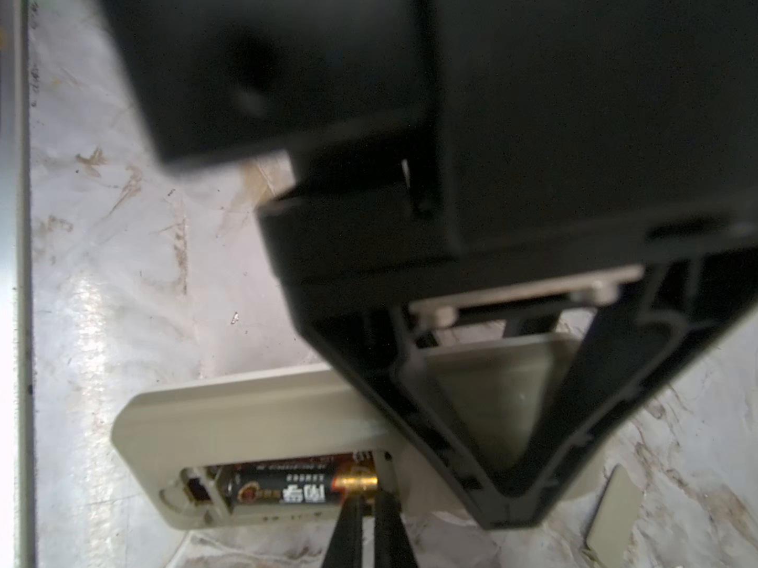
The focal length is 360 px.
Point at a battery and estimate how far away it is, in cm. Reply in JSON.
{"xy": [315, 479], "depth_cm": 9.7}
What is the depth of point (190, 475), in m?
0.097
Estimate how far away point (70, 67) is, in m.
0.180
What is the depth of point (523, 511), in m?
0.084
